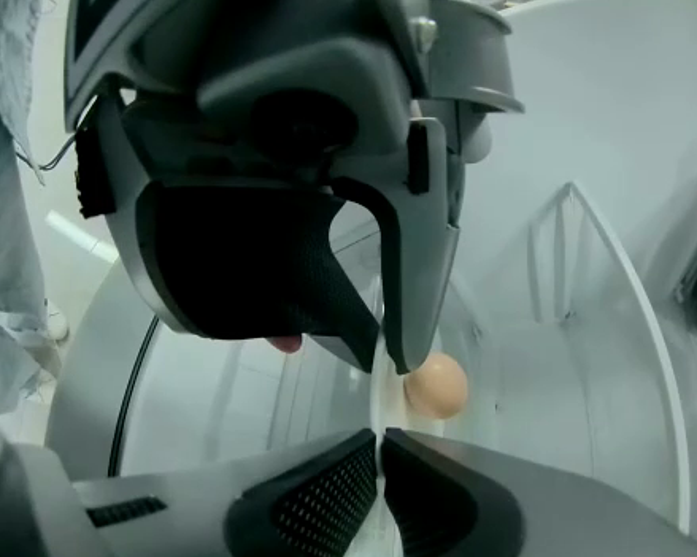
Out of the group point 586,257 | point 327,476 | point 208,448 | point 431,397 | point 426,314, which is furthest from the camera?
point 586,257

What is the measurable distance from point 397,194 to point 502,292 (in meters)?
0.283

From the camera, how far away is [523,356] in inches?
12.80

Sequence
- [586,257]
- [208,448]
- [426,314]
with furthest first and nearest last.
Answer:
[586,257], [208,448], [426,314]

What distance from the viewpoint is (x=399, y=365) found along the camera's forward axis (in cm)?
11.4

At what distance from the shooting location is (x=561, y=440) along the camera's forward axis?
21.5 centimetres

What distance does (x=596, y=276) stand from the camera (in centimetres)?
22.5

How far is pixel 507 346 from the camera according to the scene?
351 millimetres

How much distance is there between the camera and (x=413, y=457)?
0.057 m

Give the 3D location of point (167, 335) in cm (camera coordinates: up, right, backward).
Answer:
(-4.3, -15.7, -18.1)

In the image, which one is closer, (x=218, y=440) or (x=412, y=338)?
(x=412, y=338)

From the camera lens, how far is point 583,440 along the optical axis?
193 millimetres

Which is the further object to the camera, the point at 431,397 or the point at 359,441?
the point at 431,397

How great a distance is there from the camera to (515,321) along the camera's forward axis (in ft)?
1.124

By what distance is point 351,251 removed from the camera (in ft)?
0.812

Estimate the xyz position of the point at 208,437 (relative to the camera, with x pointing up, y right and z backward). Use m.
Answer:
(-0.132, -0.128, -0.170)

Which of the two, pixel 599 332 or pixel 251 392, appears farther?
pixel 599 332

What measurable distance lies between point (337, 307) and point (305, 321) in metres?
0.020

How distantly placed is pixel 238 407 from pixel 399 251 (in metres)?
0.210

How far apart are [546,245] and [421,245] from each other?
22.1 centimetres

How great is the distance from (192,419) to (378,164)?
0.230 meters

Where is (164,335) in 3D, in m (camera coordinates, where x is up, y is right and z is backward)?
(-0.043, -0.159, -0.180)

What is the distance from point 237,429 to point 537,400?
1.355 ft
